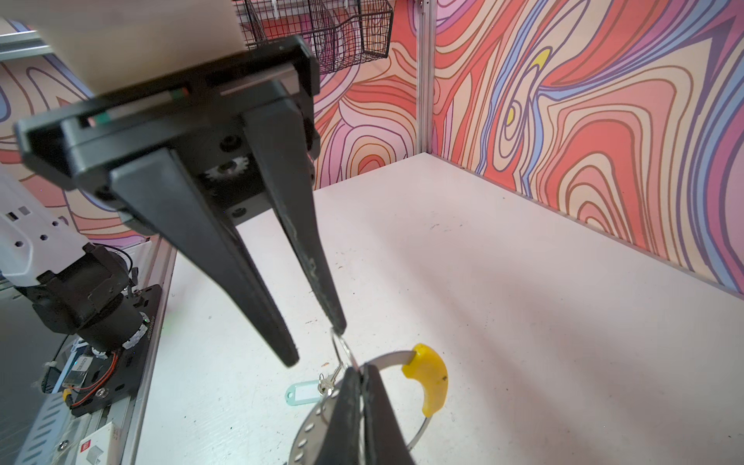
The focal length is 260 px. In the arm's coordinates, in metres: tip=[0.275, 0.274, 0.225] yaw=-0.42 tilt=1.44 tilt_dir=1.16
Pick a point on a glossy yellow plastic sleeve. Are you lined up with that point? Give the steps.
Glossy yellow plastic sleeve: at (427, 369)
Where the gripper would land if lowered vertically: below the picture
Offset right in the picture ~ 0.035 m
Offset up in the picture ~ 0.023 m
Picture right, in the arm's axes = (cos(yaw), sin(yaw)) = (cos(-0.42), sin(-0.42)) = (0.913, -0.408)
Picture up, in the arm's axes = (-sin(yaw), cos(yaw)) = (0.408, 0.913)
Move = offset right * picture right + offset up * picture up = 0.035 * (0.913, -0.408) + 0.023 * (0.408, 0.913) = (0.041, 0.007) m
Goal = tip + move = (0.275, 0.274) + (0.041, 0.007) = (0.316, 0.281) m
Distance to move = sqrt(0.041**2 + 0.007**2) = 0.042 m
Lined up (within 0.02 m)? 0.042 >= 0.02, so no
